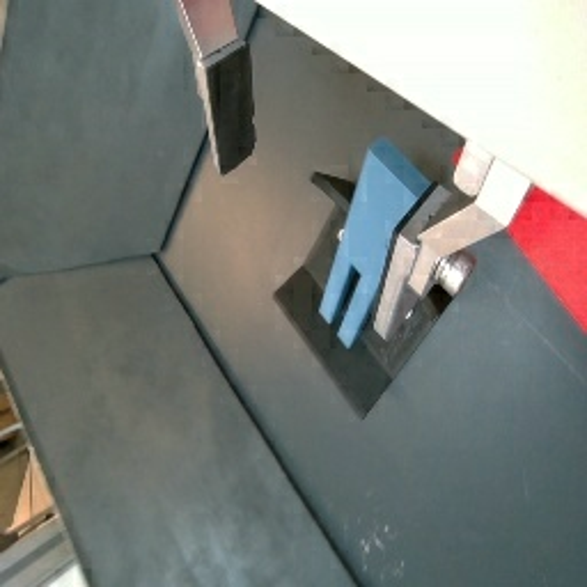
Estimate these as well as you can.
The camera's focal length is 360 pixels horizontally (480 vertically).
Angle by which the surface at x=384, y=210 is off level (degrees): 36
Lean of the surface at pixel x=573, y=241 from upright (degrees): 89
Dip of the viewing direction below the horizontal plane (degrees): 58
